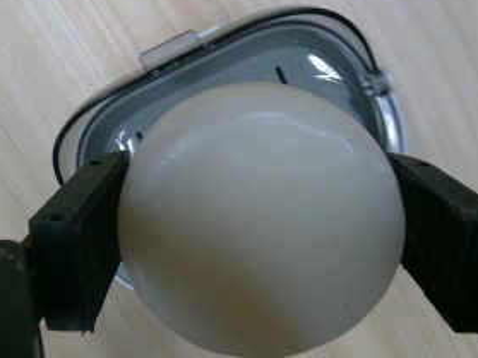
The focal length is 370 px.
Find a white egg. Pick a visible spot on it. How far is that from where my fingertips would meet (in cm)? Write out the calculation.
Where the fingertips would meet: pixel (251, 173), depth: about 11.2 cm
White egg: pixel (261, 213), depth: about 7.7 cm
Forward = object depth - fingertip depth = 7.7 - 11.2 = -3.5 cm
Right of the fingertips: about -0.1 cm
Down from the fingertips: about 0.6 cm
Straight-line distance = sqrt(forward^2 + right^2 + down^2) = sqrt((-3.5)^2 + (-0.1)^2 + 0.6^2) = 3.6 cm
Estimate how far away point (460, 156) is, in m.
0.187
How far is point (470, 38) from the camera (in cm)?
17.4
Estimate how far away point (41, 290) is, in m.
0.069
